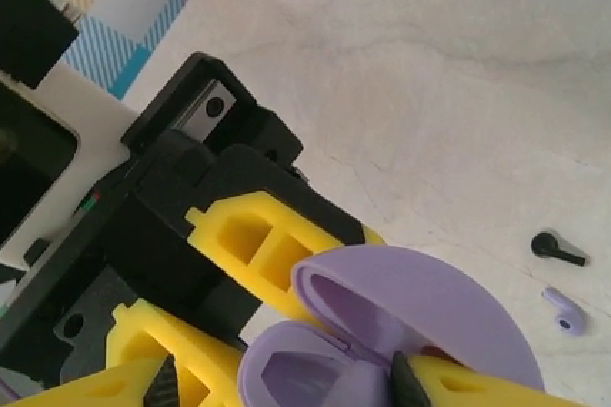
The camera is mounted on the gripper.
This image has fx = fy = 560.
Right or left: which direction should I push the lavender bud @ (564, 312) to close its gap with the photo's centre line? Left
If the image were rotated a full 360 degrees, which side would the black bud @ (557, 247) be on, right or left? Right
If you ran np.fliplr on the photo, which side would the lavender bud @ (564, 312) appear on, left or right? Left
